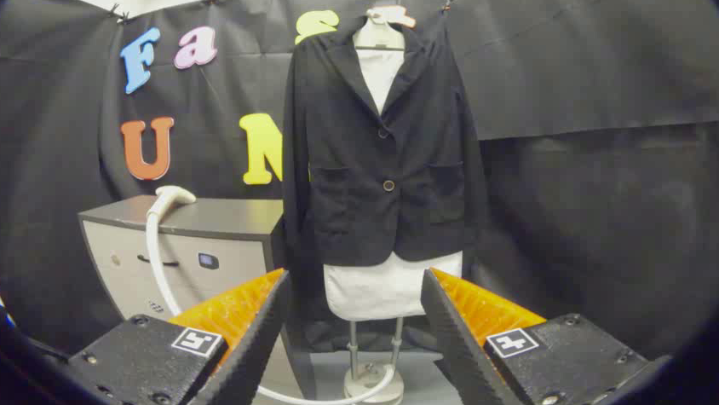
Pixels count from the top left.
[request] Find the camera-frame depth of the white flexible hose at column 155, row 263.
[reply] In camera coordinates, the white flexible hose at column 155, row 263 has a depth of 37.7 centimetres.
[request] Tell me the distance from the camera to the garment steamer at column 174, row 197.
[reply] From the viewpoint of this photo, the garment steamer at column 174, row 197 is 55.4 centimetres away.
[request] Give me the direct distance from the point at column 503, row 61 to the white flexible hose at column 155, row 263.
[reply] The straight-line distance between the point at column 503, row 61 and the white flexible hose at column 155, row 263 is 109.9 centimetres.
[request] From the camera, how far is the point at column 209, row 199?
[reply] Relative to the camera, the point at column 209, row 199 sits at a depth of 72.7 centimetres.
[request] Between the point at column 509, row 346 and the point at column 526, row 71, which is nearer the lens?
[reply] Of the point at column 526, row 71 and the point at column 509, row 346, the shallower in depth is the point at column 509, row 346.
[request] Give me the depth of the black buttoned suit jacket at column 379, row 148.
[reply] Measured from the camera, the black buttoned suit jacket at column 379, row 148 is 54.8 centimetres away.
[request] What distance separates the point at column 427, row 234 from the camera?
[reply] The point at column 427, row 234 has a depth from the camera of 58.1 centimetres.
